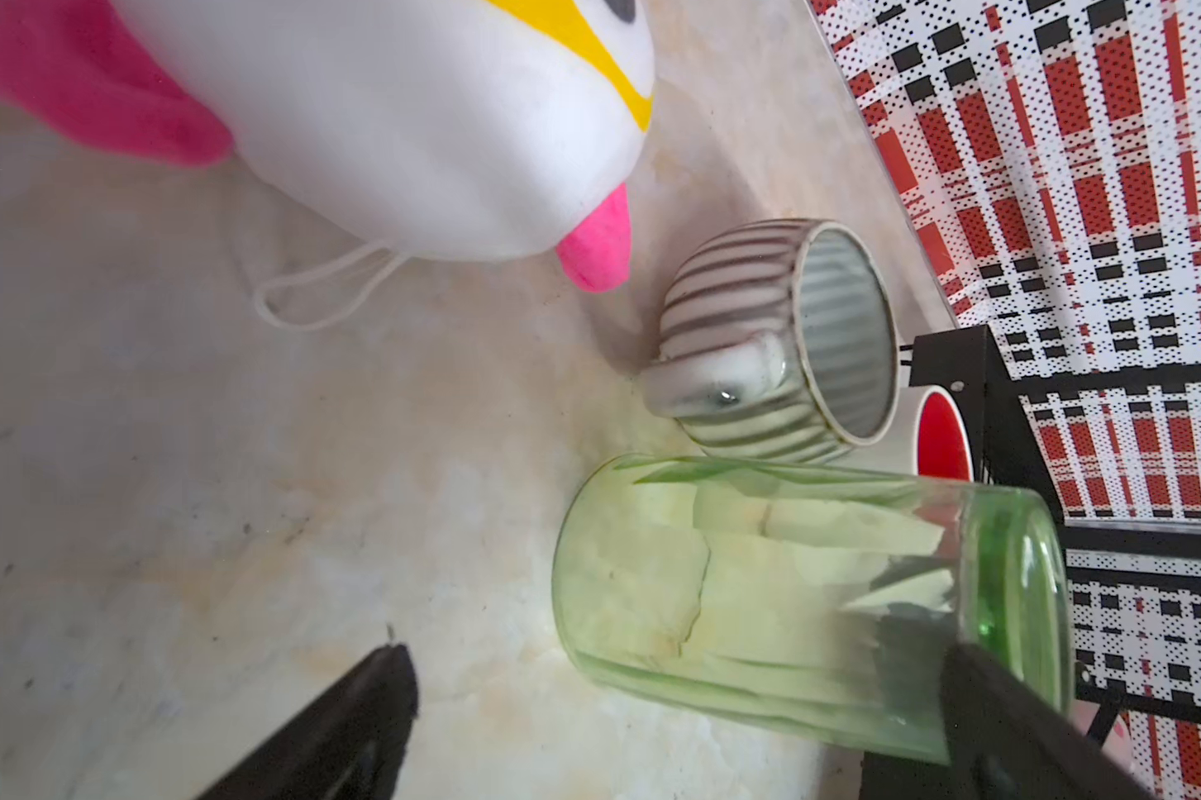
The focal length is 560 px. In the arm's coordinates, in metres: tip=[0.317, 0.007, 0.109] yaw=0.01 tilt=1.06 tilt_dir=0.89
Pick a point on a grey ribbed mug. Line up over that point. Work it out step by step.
Grey ribbed mug: pixel (772, 374)
Where the gripper would land: (415, 616)
Gap right in the picture: about 0.077 m
Gap up in the picture: about 0.067 m
Picture right, in the arm's axes = (cos(yaw), sin(yaw)) = (cos(0.01), sin(0.01)) = (1.000, 0.010)
Picture up, in the arm's axes = (-sin(yaw), cos(yaw)) = (-0.010, 1.000)
Move = gap right * picture right + gap up * picture up = 0.077 * (1.000, 0.010) + 0.067 * (-0.010, 1.000) = (0.076, 0.068) m
Goal = tip + move = (0.317, 0.007) + (0.076, 0.068) = (0.393, 0.075) m
Distance to move = sqrt(0.076^2 + 0.068^2) = 0.102 m
Lined up before the move (within 0.02 m)? 0.102 >= 0.02, so no
